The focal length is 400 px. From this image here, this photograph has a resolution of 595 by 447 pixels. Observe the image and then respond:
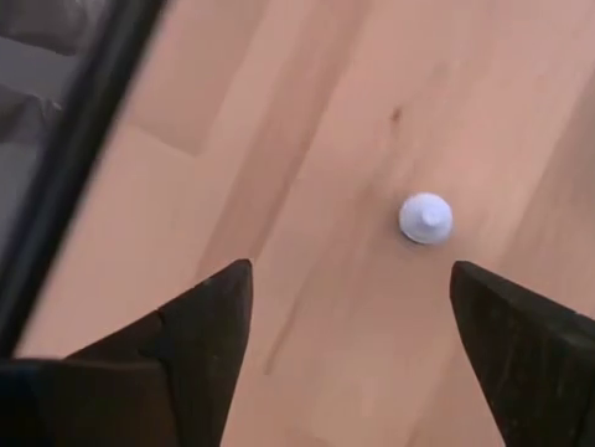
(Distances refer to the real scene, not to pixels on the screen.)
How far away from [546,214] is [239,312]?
13.3 centimetres

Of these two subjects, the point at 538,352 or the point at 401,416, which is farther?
the point at 401,416

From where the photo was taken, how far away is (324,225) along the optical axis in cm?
17.6

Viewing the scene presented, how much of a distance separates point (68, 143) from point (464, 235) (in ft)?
0.616

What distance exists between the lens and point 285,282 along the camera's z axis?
0.178 m

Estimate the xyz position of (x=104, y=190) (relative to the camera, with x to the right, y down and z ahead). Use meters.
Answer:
(-0.093, -0.016, 0.197)

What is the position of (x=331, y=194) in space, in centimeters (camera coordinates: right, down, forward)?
(1.5, -1.3, 17.5)

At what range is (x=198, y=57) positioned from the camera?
0.188m

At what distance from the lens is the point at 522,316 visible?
0.073m

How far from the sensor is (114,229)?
0.641 ft

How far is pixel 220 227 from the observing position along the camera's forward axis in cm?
18.5

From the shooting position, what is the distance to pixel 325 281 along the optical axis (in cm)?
17.5

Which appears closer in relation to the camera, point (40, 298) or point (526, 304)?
point (526, 304)

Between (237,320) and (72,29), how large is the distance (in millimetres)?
181

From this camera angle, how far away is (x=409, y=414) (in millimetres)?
167

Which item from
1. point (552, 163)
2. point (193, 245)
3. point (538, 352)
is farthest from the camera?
point (193, 245)

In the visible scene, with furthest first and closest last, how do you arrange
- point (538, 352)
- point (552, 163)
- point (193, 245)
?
1. point (193, 245)
2. point (552, 163)
3. point (538, 352)

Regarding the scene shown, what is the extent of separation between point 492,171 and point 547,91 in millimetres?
39

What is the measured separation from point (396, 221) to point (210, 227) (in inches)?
3.27

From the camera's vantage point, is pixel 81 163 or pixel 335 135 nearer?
pixel 335 135

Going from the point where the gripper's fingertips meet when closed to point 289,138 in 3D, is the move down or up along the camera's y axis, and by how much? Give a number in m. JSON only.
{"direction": "up", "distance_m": 0.056}

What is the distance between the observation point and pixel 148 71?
0.193m

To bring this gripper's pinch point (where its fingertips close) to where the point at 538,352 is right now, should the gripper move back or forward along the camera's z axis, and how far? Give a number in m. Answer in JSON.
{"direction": "back", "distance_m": 0.040}

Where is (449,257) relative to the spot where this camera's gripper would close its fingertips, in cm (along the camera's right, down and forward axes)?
(4.9, -0.5, 5.6)

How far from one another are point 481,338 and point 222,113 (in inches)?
5.68

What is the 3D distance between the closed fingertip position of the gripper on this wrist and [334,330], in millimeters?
71

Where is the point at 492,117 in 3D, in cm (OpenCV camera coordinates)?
(8.0, -4.4, 16.3)
